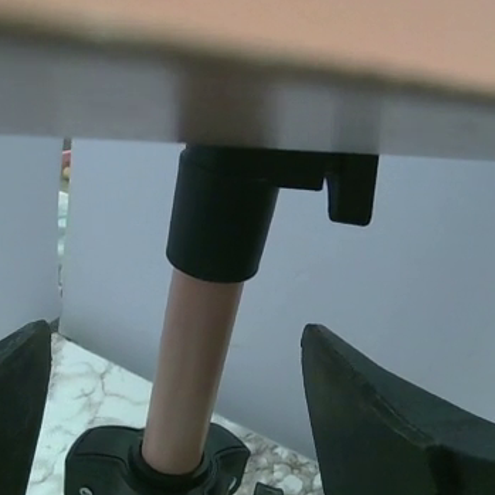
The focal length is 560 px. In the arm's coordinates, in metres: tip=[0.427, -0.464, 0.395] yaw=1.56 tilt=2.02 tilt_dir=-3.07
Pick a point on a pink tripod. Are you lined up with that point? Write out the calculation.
Pink tripod: pixel (190, 372)
Spot straight below the gripper: (169, 364)
Error right in the picture ≈ 0.007 m
Error up in the picture ≈ 0.001 m
Picture right, in the arm's axes = (cos(yaw), sin(yaw)) = (cos(1.56), sin(1.56)) = (0.011, 1.000)
Picture up, in the arm's axes = (-sin(yaw), cos(yaw)) = (-1.000, 0.011)
Move = error right * picture right + error up * picture up = 0.007 * (0.011, 1.000) + 0.001 * (-1.000, 0.011) = (-0.001, 0.007) m
Target = tip + move = (0.427, -0.464) + (-0.001, 0.007) = (0.426, -0.457) m
Distance to move = sqrt((-0.001)^2 + 0.007^2) = 0.007 m
Lined up (within 0.02 m)? 0.007 < 0.02, so yes
